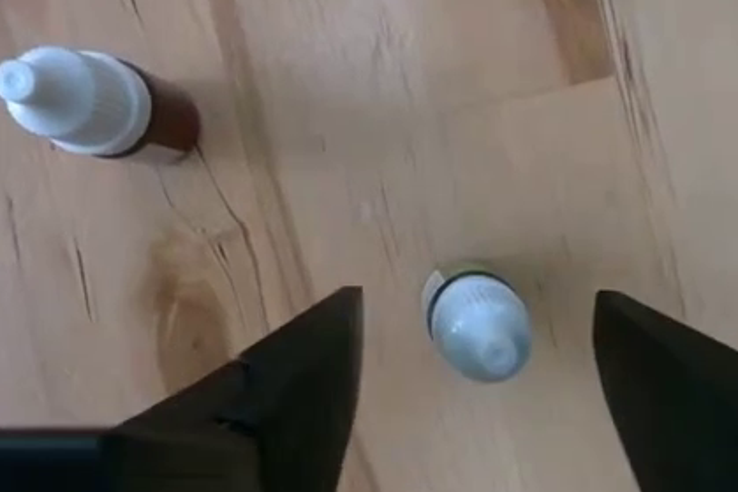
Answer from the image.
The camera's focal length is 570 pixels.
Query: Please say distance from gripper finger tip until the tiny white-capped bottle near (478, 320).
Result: 16mm.
